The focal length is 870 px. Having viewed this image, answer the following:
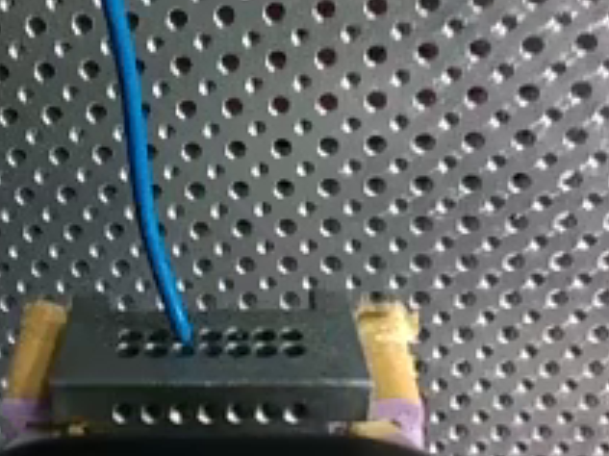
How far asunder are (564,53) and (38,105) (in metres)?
0.218

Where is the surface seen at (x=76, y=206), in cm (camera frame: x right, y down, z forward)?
(-10.5, -1.0, 39.1)

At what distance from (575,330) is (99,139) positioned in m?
0.235

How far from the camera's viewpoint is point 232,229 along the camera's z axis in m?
0.397

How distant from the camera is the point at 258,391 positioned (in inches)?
4.16

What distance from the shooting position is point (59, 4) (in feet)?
1.145

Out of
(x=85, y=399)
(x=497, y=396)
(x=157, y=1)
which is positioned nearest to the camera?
(x=85, y=399)

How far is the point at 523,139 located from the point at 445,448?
0.559 ft

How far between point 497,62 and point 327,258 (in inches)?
4.52

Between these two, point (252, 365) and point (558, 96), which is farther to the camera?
point (558, 96)

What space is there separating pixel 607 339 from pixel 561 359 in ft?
0.073

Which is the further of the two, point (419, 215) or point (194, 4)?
point (419, 215)

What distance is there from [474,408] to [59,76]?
0.841 feet

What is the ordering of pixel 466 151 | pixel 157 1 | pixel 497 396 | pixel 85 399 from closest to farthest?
pixel 85 399 → pixel 157 1 → pixel 466 151 → pixel 497 396

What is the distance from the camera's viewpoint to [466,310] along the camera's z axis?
1.366ft

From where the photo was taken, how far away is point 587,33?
353 millimetres

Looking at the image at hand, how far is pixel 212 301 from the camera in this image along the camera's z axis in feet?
1.381

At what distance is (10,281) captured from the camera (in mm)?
412

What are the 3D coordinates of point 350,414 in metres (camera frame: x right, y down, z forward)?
(0.006, 0.023, 0.108)

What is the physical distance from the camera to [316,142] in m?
0.376

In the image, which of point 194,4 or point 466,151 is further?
point 466,151

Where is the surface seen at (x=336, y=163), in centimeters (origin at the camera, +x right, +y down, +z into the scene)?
(1.4, -2.8, 38.0)

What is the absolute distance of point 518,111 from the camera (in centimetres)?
36.9
